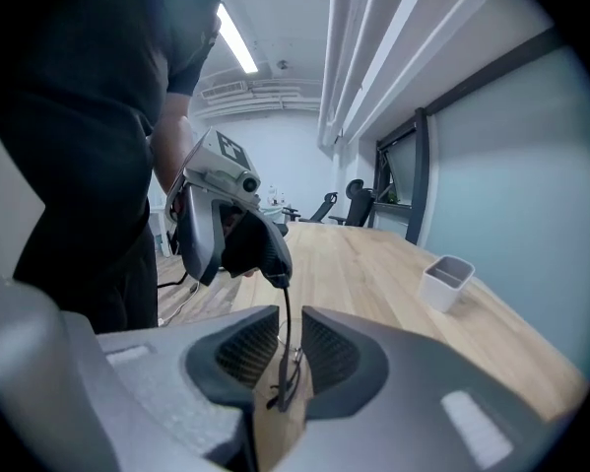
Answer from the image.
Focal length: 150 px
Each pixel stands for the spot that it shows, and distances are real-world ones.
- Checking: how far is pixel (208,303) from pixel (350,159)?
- Approx. 276.3 cm.
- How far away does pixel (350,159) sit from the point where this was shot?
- Approx. 222.9 cm.
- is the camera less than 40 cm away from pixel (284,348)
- Yes.
